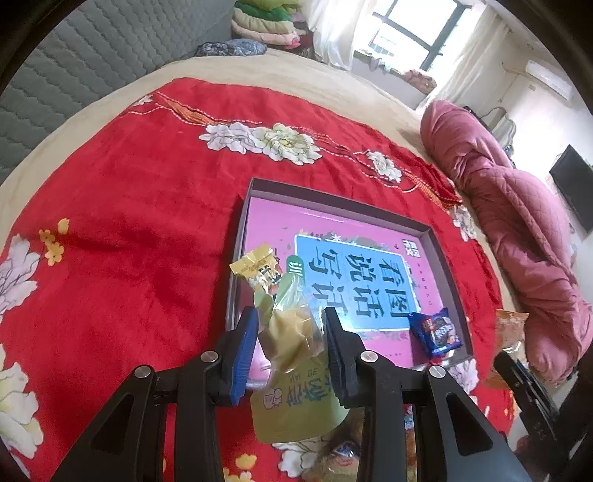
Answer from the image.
Operator: which one is more distant the red floral blanket at column 140, row 207 or the green-yellow pouch at column 294, row 374
Robot: The red floral blanket.
Operator: Is the camera closer to the point at column 97, row 223 than to the blue cookie packet at column 436, row 330? Answer yes or no.
Robot: Yes.
Operator: How much is the distance from the yellow stick packet at column 259, row 270 to the shallow box at column 239, row 237? A rough figure will do. Spell it out.
Robot: Forty-four millimetres.
Operator: camera to the shallow box at column 239, row 237 distance pls
A rough figure will do. Spell it out.
Robot: Two hundred nine millimetres.
Operator: Of the point at column 195, row 198 and the yellow stick packet at column 259, row 270, which is a longer way from the camera?
Robot: The point at column 195, row 198.
Operator: Along the viewing direction, how far away is the point at column 261, row 143? A rough figure will do. Spell it out.
Robot: Three hundred fifty-three millimetres.
Operator: The point at column 254, row 149: more than 500 millimetres from the lens or not? Answer yes or no.
Robot: No.
